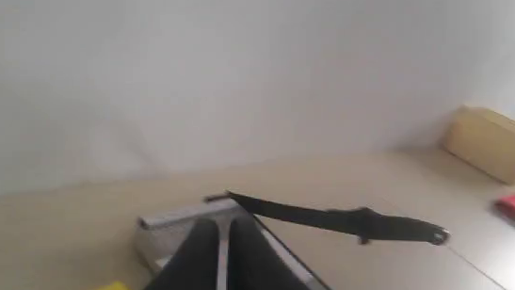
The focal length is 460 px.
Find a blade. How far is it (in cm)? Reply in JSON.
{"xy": [325, 216], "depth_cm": 60.6}
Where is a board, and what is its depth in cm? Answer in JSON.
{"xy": [170, 219], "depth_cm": 63.2}
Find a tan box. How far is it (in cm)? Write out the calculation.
Location: (492, 141)
Endpoints: (478, 169), (503, 116)
Size in pixels = sqrt((503 - 478)^2 + (169 - 116)^2) = 59 px
True size: about 16.8 cm
Distance = focal length * true size / size in pixels = 460 * 16.8 / 59 = 131.0 cm
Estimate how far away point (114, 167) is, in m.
0.75
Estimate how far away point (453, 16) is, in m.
1.02
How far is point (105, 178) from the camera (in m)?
0.75
